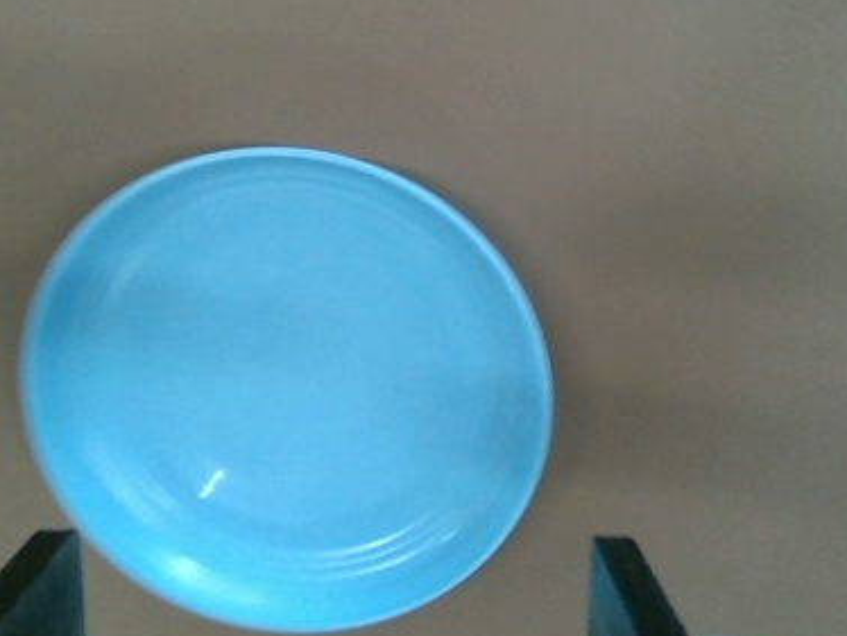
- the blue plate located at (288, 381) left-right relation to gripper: Left.
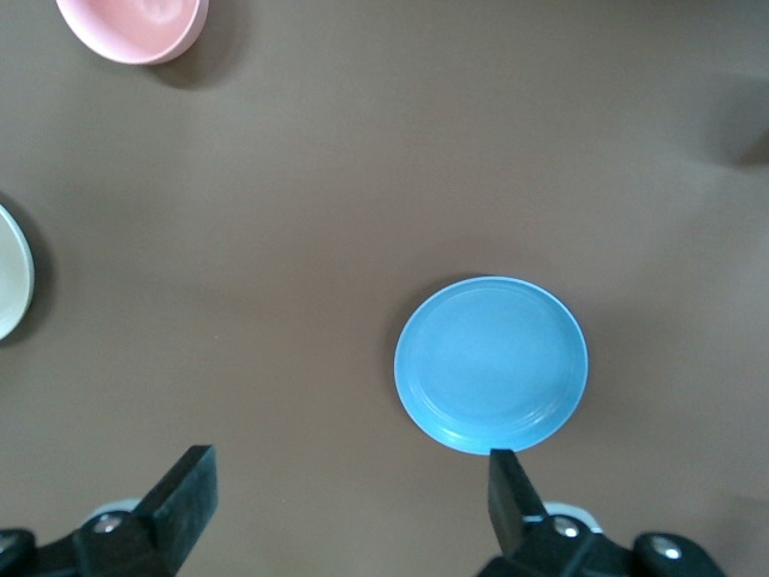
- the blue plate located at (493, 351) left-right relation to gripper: Right.
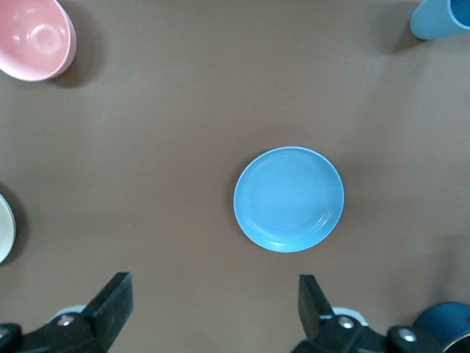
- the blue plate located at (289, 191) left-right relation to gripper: Right.
